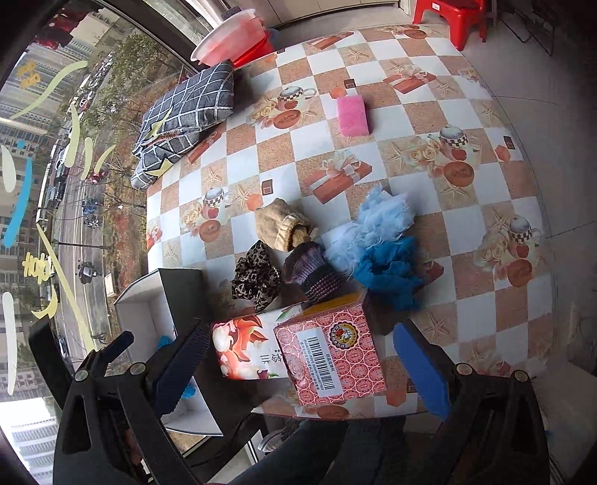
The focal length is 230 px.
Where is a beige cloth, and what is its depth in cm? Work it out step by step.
Pixel: (283, 228)
Edges: (258, 237), (302, 214)
Apparent span = √((302 − 258)² + (237 − 214)²) = 50 px
True span ≈ 7.1 cm
Distance from the camera = focal length × true span ÷ apparent span = 230 × 7.1 ÷ 50 = 32.7 cm
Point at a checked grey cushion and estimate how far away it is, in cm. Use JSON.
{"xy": [177, 122], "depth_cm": 34.3}
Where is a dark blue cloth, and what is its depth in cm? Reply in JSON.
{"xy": [386, 266], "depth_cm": 25.4}
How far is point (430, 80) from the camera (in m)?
0.271
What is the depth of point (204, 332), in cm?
10.0
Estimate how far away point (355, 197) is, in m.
0.314
